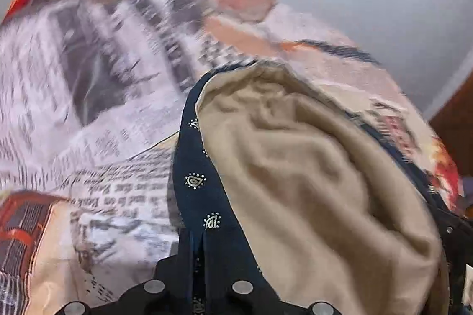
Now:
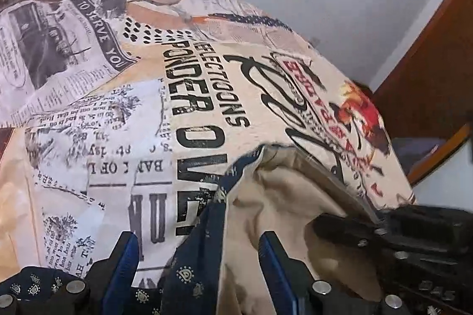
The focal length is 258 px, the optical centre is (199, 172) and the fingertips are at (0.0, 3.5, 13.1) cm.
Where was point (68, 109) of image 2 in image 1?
[131, 175]
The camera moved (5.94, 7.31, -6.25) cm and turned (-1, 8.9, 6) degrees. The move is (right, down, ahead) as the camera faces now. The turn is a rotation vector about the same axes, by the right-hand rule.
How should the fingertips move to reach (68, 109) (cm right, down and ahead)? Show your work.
Match in image 1: (131, 175)
Lens distortion: too large to triangulate
Depth by eye ≈ 24.5 cm
Right of the camera ≈ -14.0 cm
Down from the camera ≈ -6.7 cm
From the fingertips = (right, down, depth) − fingertips = (-14.0, -6.7, 24.5) − (0.0, 3.5, 13.1) = (-14.0, -10.2, 11.4) cm
If I closed now, would that point be between the fingertips? no
